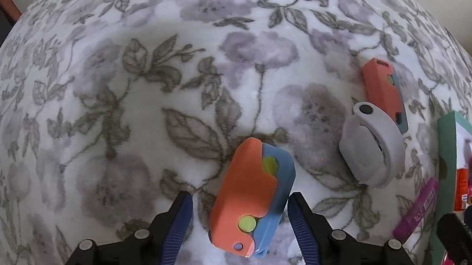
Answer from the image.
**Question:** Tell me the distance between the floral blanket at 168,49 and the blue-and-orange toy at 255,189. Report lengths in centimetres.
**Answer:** 13.6 centimetres

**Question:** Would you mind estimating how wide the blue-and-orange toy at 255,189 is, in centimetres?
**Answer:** 4.0 centimetres

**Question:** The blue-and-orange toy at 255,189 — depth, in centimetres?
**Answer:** 11.2 centimetres

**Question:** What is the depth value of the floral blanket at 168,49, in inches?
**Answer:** 6.1 inches

